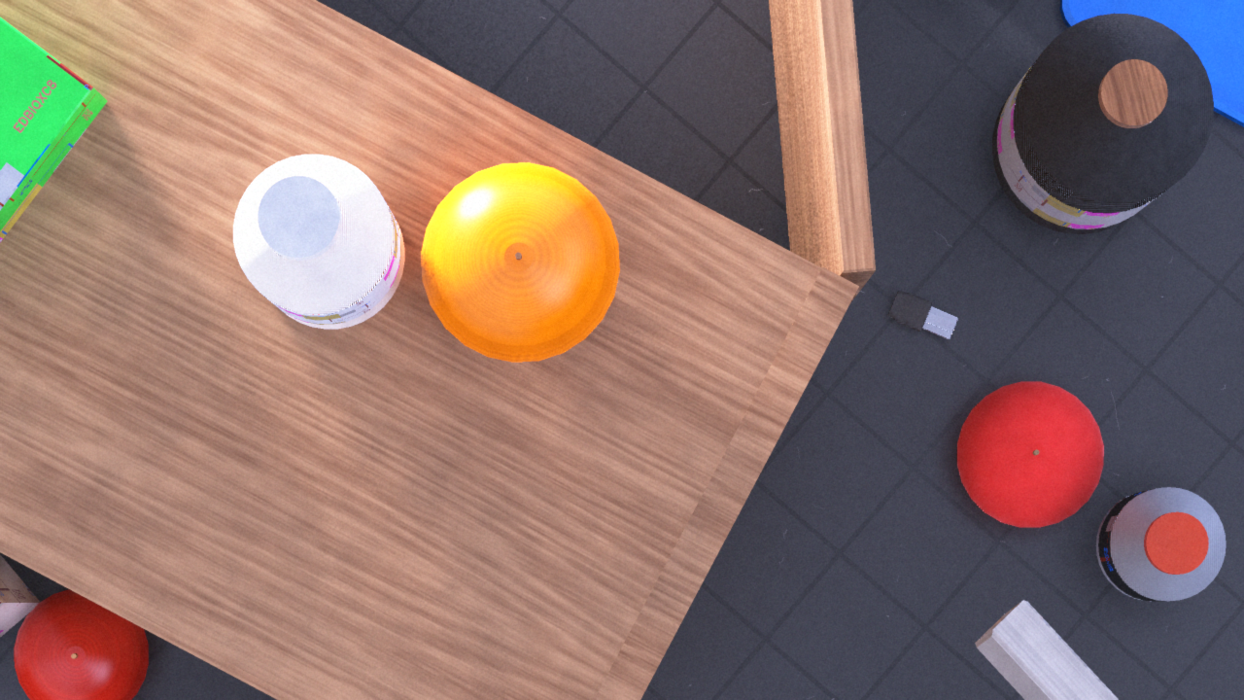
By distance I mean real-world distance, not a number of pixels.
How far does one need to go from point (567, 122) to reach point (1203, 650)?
417mm

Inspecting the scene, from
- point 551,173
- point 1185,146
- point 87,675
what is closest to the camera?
point 551,173

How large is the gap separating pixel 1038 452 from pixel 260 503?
0.606 metres

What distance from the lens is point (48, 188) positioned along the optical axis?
2299 millimetres

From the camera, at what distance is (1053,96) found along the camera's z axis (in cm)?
261.9

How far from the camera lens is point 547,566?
229.2cm

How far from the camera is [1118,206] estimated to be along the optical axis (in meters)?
2.669

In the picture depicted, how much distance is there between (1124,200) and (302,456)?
512 millimetres

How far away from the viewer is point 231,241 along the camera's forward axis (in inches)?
90.47

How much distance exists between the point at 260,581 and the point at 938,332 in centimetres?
65.2

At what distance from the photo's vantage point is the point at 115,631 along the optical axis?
2.807 m

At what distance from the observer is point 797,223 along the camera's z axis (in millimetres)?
2736

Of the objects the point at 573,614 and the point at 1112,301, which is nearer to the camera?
the point at 573,614

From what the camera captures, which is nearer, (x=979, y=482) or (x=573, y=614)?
(x=573, y=614)

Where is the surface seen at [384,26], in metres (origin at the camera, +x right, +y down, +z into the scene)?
(-0.120, -0.163, 2.875)

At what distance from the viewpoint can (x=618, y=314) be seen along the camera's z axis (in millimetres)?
2297

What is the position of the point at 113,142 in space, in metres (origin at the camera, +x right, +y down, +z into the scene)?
(-0.206, -0.084, 2.300)
